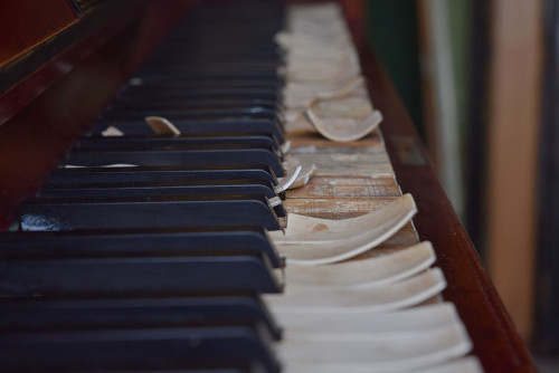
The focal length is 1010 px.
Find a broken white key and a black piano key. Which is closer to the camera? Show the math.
Broken white key: at (368, 319), depth: about 29.5 cm
Black piano key: at (148, 213), depth: about 35.0 cm
Depths: 29.5 < 35.0
Closer: broken white key
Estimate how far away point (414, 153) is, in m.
0.477
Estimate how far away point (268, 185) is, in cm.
37.7
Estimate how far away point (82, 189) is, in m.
0.375
